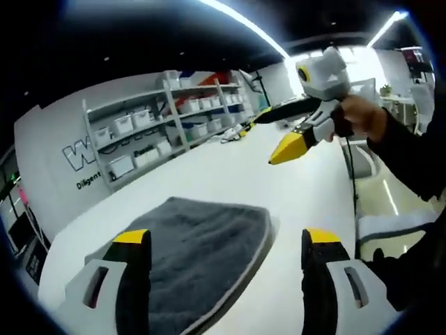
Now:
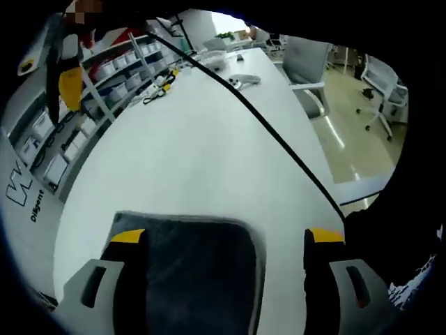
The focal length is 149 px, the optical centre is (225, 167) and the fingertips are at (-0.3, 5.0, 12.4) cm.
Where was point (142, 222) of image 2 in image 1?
[186, 204]
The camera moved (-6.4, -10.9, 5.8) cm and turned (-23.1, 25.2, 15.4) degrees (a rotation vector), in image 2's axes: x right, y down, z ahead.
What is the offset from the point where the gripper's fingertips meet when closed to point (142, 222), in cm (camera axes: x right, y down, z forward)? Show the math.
Match in image 1: (186, 204)
Lens distortion: too large to triangulate
Depth ≈ 24.6 cm
Right of the camera ≈ -16.5 cm
Down from the camera ≈ 11.0 cm
Offset = (right, down, depth) - fingertips = (-16.5, 11.0, 24.6) - (-0.3, 5.0, 12.4) = (-16.2, 6.0, 12.2) cm
Is that point where the fingertips would close? no
